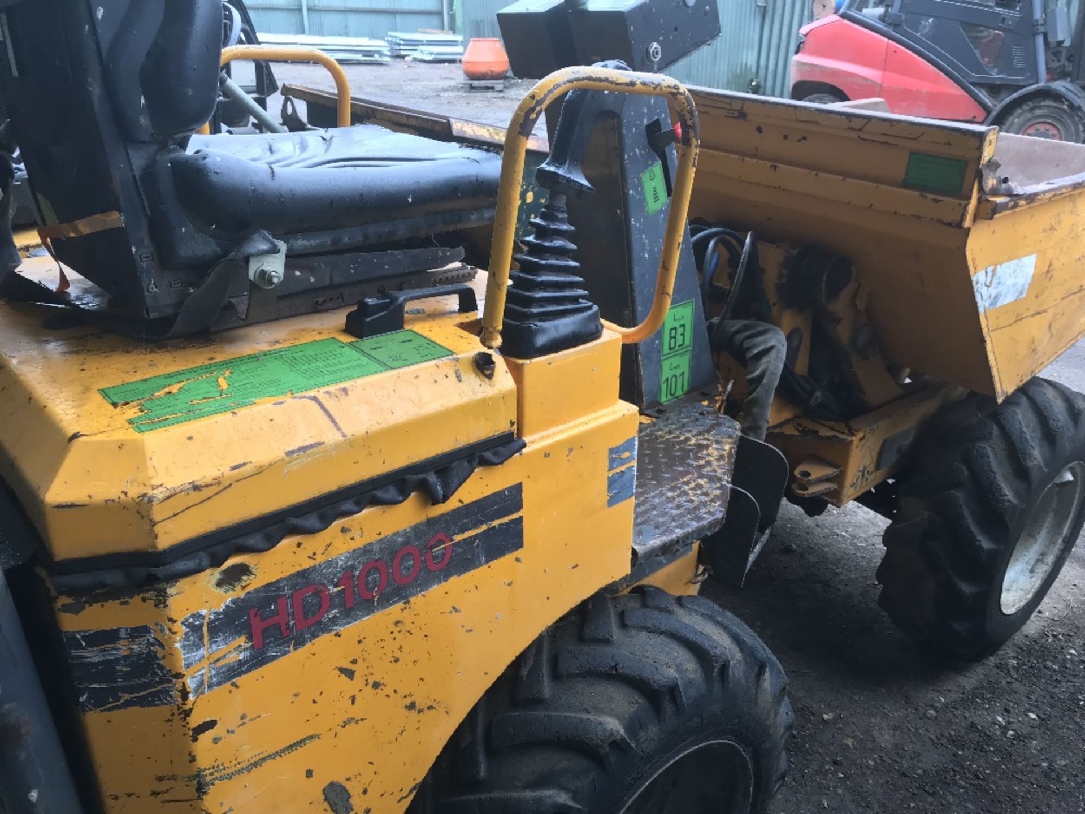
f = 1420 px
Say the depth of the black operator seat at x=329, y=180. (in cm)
Maybe 170.4 cm.
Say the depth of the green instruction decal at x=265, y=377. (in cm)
Maybe 158.3 cm.
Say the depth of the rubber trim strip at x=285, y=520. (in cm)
Maybe 149.5 cm.
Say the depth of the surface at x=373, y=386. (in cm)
Maybe 157.3 cm.
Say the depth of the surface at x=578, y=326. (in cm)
Maybe 176.0 cm.
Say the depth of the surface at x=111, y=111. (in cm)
Maybe 154.5 cm.
